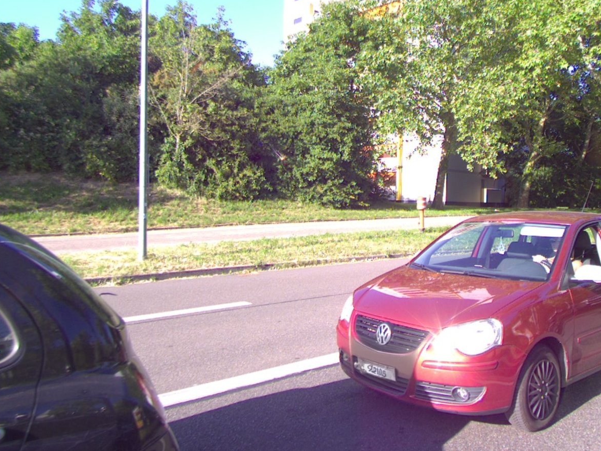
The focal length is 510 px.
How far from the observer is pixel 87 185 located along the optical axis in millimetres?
19889

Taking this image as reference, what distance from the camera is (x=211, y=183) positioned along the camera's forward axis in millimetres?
21512

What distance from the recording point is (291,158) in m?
23.6

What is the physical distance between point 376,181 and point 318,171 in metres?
6.86

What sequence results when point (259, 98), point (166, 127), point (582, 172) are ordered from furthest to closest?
point (582, 172) → point (259, 98) → point (166, 127)

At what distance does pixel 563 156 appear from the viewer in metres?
43.1

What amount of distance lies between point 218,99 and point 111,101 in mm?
4912

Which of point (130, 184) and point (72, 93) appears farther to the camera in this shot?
point (72, 93)

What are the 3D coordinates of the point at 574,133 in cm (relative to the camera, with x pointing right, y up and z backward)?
(2270, 728, -4082)

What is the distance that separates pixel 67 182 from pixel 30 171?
1.54m

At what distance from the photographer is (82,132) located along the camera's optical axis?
2101cm

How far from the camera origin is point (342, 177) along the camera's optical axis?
2471 centimetres

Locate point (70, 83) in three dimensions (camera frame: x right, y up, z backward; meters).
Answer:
(-9.62, 5.73, -21.49)

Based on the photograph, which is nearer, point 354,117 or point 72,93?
point 72,93

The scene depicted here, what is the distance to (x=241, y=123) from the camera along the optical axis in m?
23.8

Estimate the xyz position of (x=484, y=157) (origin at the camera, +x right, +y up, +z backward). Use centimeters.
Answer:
(831, 293, -2239)

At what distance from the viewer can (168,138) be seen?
69.4 feet

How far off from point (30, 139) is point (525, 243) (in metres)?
19.7

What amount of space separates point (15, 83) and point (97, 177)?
20.8ft

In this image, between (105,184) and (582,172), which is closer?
(105,184)

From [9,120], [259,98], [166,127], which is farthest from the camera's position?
[259,98]

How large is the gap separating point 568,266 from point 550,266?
0.43 ft

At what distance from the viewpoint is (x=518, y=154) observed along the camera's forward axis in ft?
141
